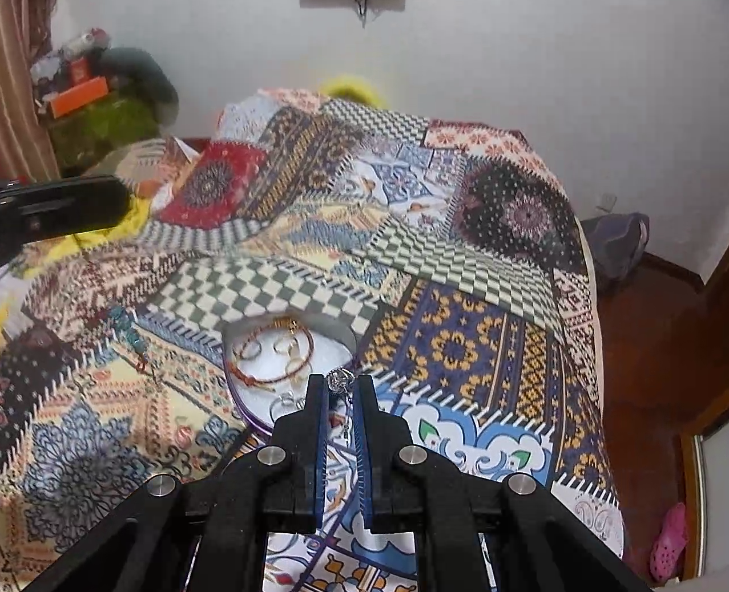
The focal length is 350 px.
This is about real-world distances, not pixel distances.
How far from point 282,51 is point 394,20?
48.2 cm

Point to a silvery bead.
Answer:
(339, 380)

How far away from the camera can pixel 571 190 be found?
1.352m

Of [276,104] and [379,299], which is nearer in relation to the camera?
[379,299]

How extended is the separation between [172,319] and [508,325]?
316mm

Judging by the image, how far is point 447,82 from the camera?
1176mm

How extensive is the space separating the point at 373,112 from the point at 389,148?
0.155 metres

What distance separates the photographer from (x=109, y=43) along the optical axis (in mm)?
1062

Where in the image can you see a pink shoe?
[669, 542]

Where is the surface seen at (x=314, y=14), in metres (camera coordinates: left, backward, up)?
(0.169, -1.053, 1.116)

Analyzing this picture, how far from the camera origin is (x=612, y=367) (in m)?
1.018

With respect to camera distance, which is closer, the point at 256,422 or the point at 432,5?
the point at 256,422

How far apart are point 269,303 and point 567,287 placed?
0.432m

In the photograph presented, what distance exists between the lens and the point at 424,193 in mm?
596

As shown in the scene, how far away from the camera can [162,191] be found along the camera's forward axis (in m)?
0.679

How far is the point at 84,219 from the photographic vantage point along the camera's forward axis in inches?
3.35

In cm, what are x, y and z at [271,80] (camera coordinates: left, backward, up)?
(38.7, -129.5, 95.1)

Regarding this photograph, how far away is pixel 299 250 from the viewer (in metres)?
0.359

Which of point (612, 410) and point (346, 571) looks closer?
point (346, 571)
